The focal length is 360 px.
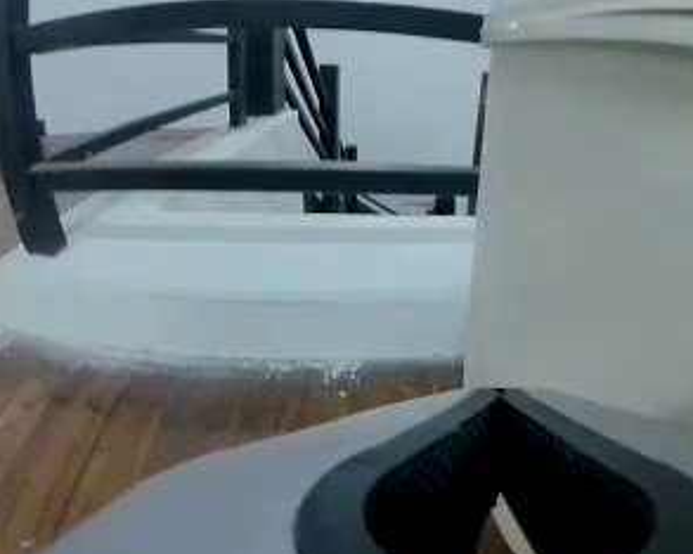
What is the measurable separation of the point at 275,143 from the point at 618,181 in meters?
1.32

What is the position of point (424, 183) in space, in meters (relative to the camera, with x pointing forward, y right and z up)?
(0.392, 0.084, 0.105)

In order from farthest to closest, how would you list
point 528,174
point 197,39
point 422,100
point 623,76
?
point 422,100, point 197,39, point 528,174, point 623,76

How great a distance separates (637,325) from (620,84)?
0.09 meters

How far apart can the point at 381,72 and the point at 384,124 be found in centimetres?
50.9

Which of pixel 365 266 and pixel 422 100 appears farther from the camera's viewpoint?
pixel 422 100

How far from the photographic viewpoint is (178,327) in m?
0.47

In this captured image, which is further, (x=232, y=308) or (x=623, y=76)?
(x=232, y=308)

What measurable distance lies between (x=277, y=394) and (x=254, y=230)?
0.25 m

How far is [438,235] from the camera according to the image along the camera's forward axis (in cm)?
53.3

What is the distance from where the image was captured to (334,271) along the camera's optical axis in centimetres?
46.8

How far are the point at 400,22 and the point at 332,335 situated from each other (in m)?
0.36

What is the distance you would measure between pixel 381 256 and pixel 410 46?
10.775 feet

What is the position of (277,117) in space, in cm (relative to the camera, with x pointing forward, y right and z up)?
(140.4, -30.1, 61.5)

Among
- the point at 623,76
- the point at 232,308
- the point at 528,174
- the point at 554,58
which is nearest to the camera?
the point at 623,76

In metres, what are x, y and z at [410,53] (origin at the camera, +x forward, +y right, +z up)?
(2.981, 0.473, 2.101)

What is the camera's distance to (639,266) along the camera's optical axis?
93 millimetres

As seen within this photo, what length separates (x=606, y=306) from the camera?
4.29 inches

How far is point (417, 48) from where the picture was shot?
2953 millimetres

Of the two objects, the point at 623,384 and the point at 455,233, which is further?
the point at 455,233

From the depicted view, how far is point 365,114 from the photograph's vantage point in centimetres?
333.6

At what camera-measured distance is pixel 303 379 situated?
17.86 inches

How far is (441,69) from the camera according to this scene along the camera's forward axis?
300.6 cm
